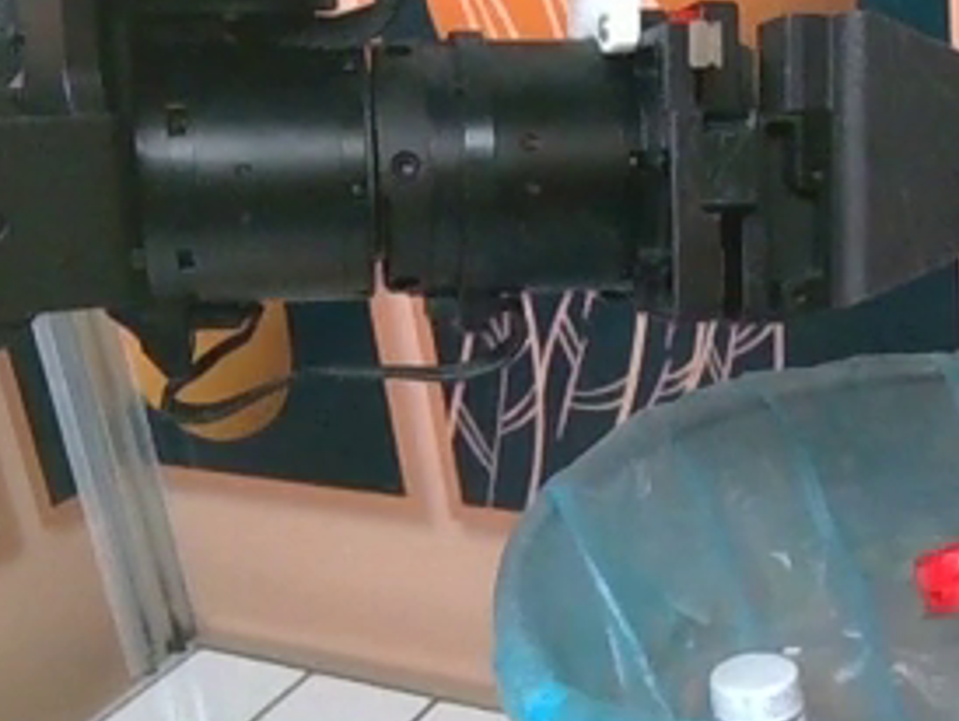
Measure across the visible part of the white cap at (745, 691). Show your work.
Physical size ≈ 2.8 cm
Opposite edges: (712, 691), (799, 691)
Apparent size = 799 - 712 = 87 px
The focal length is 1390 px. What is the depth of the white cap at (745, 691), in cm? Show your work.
Depth = focal length · physical size / apparent size = 1390 · 2.8 / 87 = 44.7 cm
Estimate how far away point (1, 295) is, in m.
0.245
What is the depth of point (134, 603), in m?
0.980
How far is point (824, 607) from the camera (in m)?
0.476
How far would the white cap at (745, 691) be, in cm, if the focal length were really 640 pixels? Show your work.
Depth = focal length · physical size / apparent size = 640 · 2.8 / 87 = 20.6 cm
